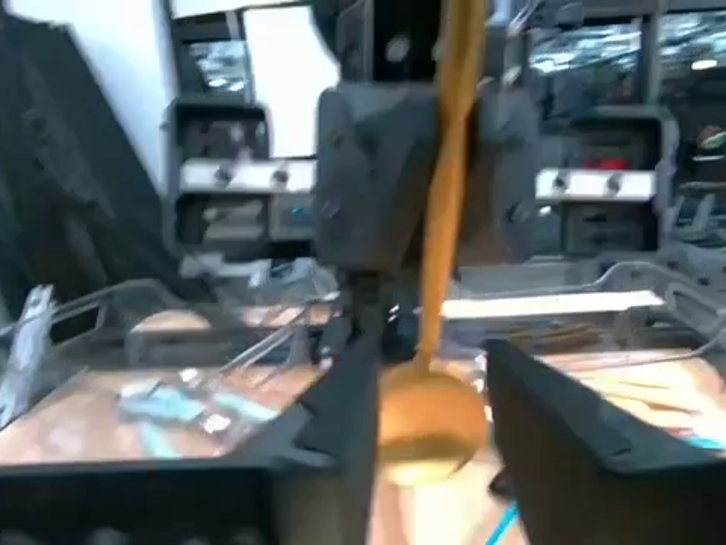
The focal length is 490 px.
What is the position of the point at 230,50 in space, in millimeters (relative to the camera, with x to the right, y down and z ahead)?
(-894, -1511, 3385)

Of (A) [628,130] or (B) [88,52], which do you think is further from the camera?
(B) [88,52]

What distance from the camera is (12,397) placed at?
0.532 meters

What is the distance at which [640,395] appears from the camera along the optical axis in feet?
1.451

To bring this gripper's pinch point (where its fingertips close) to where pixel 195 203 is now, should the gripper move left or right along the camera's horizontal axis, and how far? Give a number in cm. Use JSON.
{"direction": "left", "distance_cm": 8.2}

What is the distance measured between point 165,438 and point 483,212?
41.6cm

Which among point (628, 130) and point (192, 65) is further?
point (192, 65)

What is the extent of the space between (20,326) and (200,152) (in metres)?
0.439

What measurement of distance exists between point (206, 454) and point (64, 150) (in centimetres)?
38.8

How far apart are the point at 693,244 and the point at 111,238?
11.499ft

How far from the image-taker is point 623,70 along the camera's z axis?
3049mm

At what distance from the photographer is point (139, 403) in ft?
1.671

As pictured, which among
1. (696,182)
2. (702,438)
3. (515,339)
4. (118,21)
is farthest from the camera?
(118,21)

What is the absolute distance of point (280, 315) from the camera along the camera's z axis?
2.132ft

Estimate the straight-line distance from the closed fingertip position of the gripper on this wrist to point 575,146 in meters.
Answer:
0.123

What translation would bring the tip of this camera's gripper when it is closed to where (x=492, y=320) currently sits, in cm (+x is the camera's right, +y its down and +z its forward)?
(15.0, 4.4, 51.6)

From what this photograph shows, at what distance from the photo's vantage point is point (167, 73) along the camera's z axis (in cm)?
329.7

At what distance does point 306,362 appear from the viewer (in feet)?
1.675

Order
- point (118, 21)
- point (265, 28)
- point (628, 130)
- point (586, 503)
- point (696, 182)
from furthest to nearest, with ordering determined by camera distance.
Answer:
1. point (118, 21)
2. point (265, 28)
3. point (696, 182)
4. point (628, 130)
5. point (586, 503)

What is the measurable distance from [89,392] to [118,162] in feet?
9.236

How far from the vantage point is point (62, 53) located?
2.795 metres

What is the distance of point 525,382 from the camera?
0.262ft

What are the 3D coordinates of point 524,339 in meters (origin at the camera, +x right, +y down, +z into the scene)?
(0.197, 0.082, 0.583)

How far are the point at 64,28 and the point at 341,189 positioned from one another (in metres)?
3.484

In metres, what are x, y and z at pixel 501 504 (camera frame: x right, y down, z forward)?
(0.101, 0.169, 0.349)

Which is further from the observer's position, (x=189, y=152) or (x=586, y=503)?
(x=189, y=152)

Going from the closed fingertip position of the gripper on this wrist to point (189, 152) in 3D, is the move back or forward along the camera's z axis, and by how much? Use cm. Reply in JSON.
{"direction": "forward", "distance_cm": 7.9}
